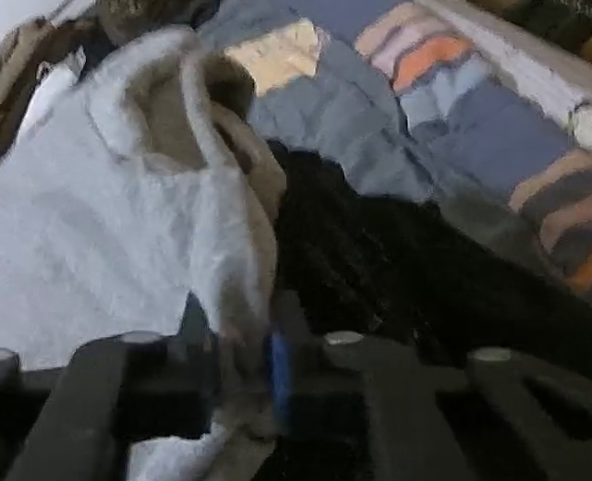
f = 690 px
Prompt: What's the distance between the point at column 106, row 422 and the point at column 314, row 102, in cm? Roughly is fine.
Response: The distance is about 69 cm.

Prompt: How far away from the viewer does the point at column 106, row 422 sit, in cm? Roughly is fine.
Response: 8 cm.

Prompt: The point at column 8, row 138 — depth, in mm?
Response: I'd estimate 1479 mm.

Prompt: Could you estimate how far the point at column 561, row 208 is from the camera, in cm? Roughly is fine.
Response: Roughly 42 cm.

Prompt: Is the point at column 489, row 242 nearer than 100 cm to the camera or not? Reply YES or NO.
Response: YES

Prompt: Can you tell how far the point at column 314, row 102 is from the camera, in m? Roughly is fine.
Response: Approximately 0.74 m.

